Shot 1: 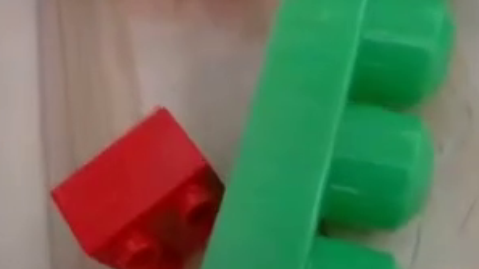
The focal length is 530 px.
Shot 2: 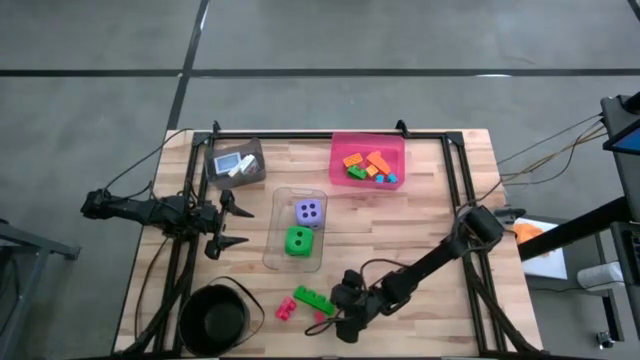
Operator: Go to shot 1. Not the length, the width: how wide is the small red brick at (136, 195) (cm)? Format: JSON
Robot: {"answer_cm": 3.1}
